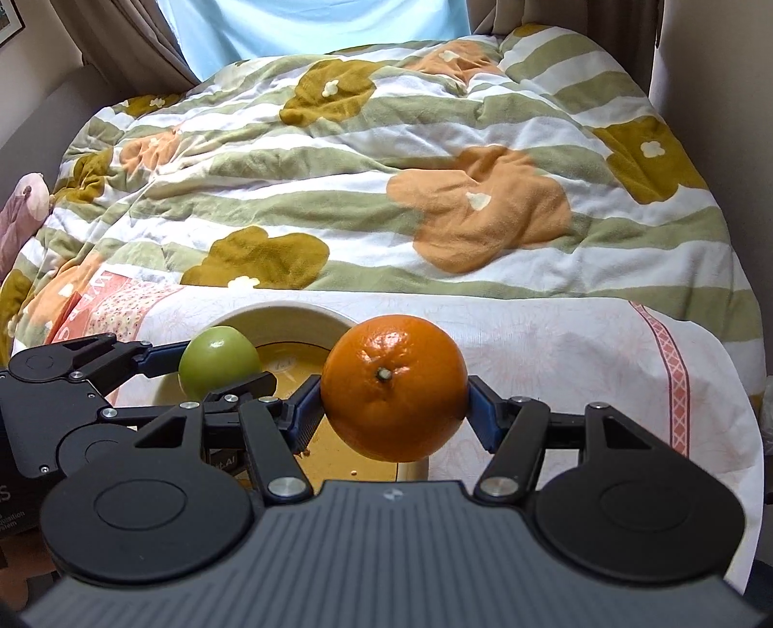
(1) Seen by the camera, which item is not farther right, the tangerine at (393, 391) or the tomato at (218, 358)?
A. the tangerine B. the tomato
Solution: B. the tomato
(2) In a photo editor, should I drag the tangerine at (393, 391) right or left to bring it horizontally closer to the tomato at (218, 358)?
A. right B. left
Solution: B. left
